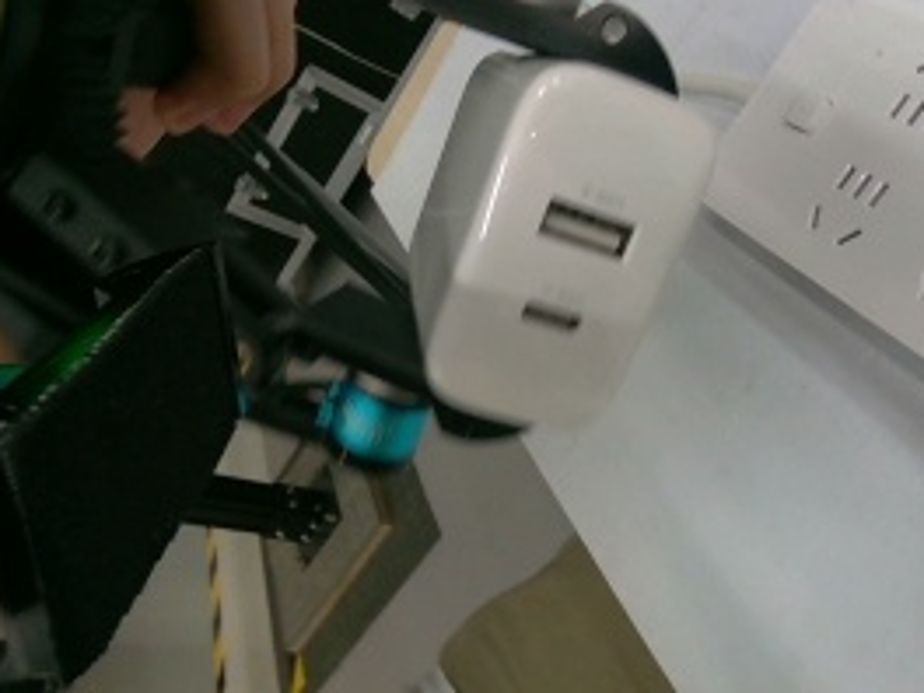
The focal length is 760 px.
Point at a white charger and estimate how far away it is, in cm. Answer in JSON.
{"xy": [575, 159], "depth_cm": 7.7}
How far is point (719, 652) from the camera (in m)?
0.24
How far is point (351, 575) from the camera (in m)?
1.79
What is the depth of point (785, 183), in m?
0.24
